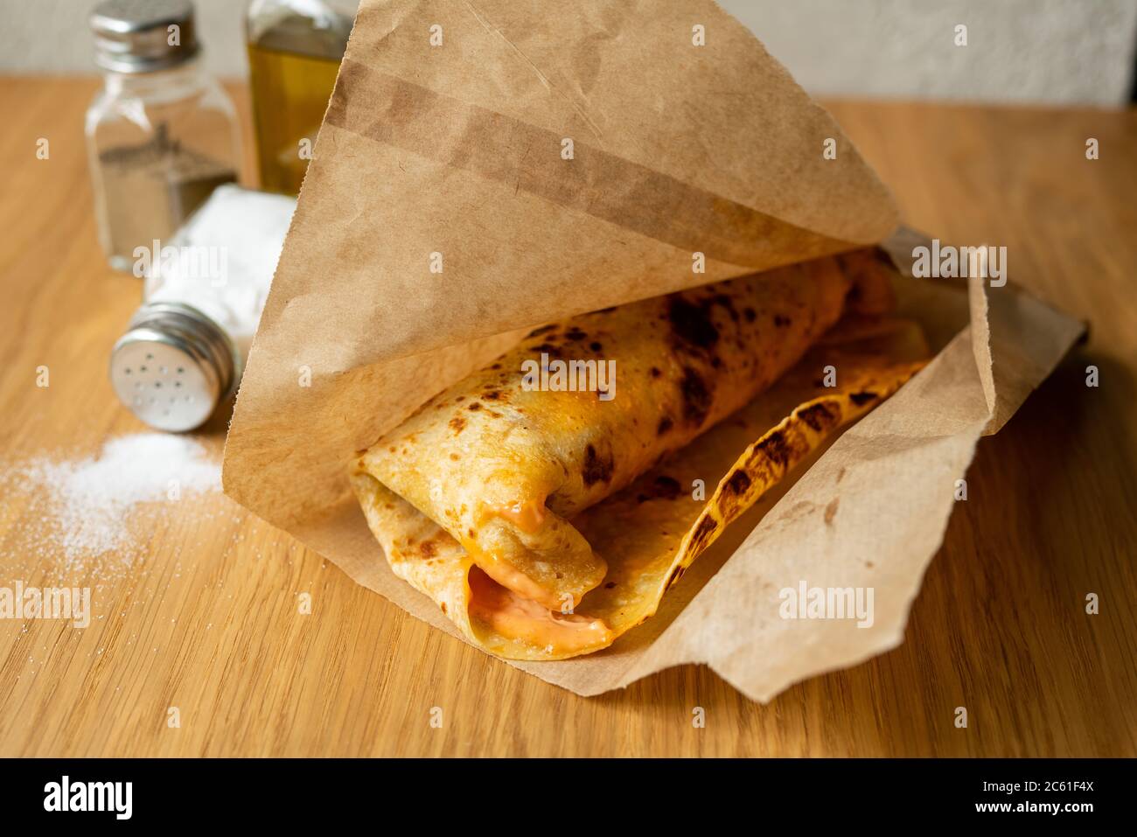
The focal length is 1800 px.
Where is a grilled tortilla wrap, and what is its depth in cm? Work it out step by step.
Location: (594, 446)
Opposite edges: (398, 573), (848, 291)
Apparent span = √((848 − 398)² + (573 − 291)²) = 531 px
Physical span ≈ 14.7 cm
Distance from the camera = focal length × physical span ÷ apparent span = 1800 × 14.7 ÷ 531 = 49.8 cm
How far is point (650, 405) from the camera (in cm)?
51.4
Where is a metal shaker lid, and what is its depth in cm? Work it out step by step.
Location: (173, 366)
Opposite edges: (131, 320), (212, 411)
Apparent span = √((212 − 131)² + (411 − 320)²) = 122 px
Physical span ≈ 3.7 cm
Distance from the camera = focal length × physical span ÷ apparent span = 1800 × 3.7 ÷ 122 = 54.6 cm
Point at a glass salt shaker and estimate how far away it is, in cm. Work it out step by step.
Location: (201, 310)
Opposite edges: (147, 423), (258, 193)
Apparent span = √((258 − 147)² + (423 − 193)²) = 255 px
Physical span ≈ 8.0 cm
Distance from the camera = focal length × physical span ÷ apparent span = 1800 × 8.0 ÷ 255 = 56.5 cm
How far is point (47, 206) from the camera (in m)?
0.709
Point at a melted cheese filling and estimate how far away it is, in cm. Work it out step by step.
Location: (533, 618)
Opposite edges: (470, 595), (605, 645)
Apparent span = √((605 − 470)² + (645 − 595)²) = 144 px
Physical span ≈ 3.8 cm
Distance from the camera = focal length × physical span ÷ apparent span = 1800 × 3.8 ÷ 144 = 47.5 cm
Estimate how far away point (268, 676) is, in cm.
47.1
